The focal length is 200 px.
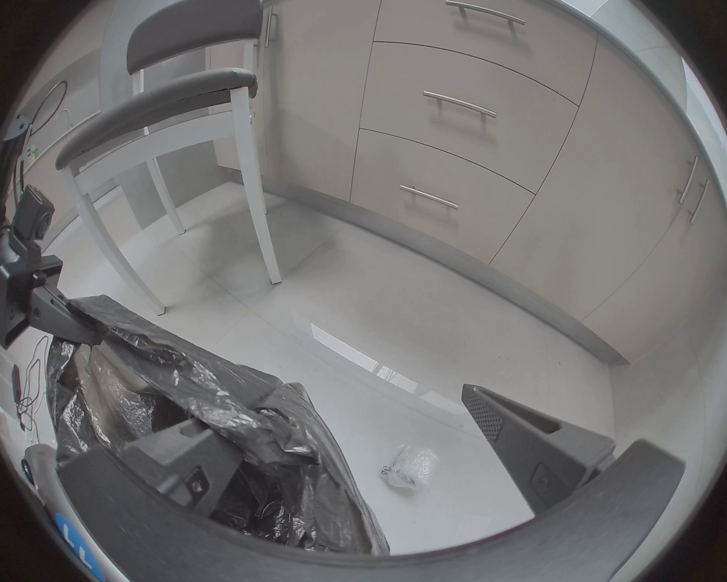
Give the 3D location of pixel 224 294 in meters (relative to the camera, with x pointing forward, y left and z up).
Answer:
(0.428, 0.352, -0.008)

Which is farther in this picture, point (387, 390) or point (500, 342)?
point (500, 342)

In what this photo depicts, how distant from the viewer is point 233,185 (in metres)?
0.817

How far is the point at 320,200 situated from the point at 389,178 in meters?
0.323

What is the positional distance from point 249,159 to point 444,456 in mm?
613

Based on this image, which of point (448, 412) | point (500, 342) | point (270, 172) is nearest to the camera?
point (448, 412)

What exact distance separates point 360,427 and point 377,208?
542mm

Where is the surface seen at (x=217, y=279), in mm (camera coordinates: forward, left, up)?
(452, 396, 33)

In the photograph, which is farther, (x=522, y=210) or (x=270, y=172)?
(x=270, y=172)

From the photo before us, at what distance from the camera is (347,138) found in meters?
0.438

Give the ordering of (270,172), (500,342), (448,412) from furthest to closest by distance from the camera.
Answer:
(270,172)
(500,342)
(448,412)

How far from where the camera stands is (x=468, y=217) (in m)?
0.432

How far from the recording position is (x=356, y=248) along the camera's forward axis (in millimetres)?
606

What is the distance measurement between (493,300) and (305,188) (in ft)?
2.502

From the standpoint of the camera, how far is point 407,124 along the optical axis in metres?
0.356

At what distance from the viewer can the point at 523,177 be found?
307mm

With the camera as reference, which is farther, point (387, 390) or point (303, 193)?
point (303, 193)

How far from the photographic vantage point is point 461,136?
32.2cm

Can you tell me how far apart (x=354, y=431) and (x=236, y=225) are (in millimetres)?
723

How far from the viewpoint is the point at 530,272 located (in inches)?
16.73

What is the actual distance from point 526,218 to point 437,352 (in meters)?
0.377

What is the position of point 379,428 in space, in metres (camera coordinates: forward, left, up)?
(0.306, -0.028, -0.245)

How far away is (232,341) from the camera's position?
362 mm
